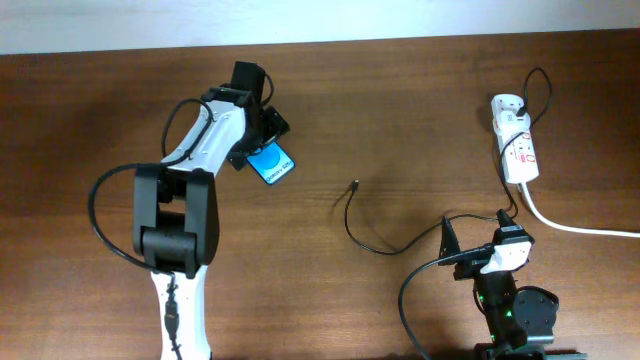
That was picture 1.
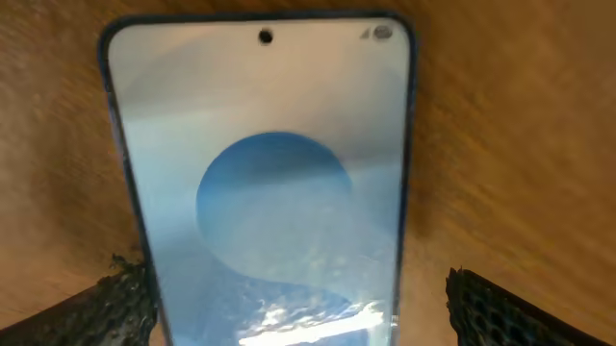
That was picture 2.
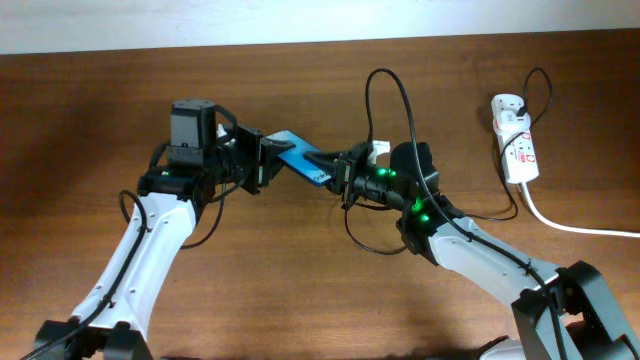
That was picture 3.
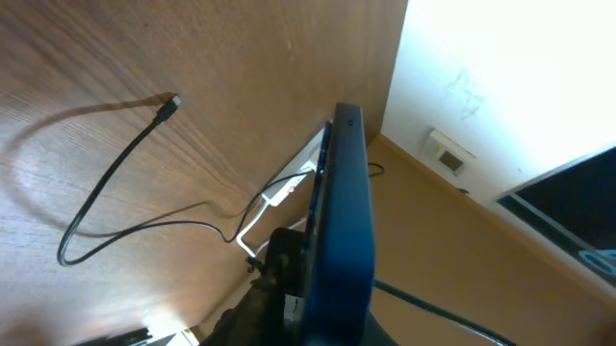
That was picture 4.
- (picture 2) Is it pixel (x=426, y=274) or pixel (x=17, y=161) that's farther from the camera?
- Pixel (x=426, y=274)
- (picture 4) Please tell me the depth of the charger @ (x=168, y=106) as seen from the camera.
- 271 millimetres
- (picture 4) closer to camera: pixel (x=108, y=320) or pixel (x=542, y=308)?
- Pixel (x=108, y=320)
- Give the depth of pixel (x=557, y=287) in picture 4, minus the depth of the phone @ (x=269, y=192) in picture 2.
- 726 millimetres
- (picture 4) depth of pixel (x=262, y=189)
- 570 millimetres
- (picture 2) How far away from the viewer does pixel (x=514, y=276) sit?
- 122 millimetres
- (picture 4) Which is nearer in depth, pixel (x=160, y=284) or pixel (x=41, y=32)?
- Pixel (x=41, y=32)
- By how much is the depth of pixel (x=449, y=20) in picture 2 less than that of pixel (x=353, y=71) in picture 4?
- 444 millimetres
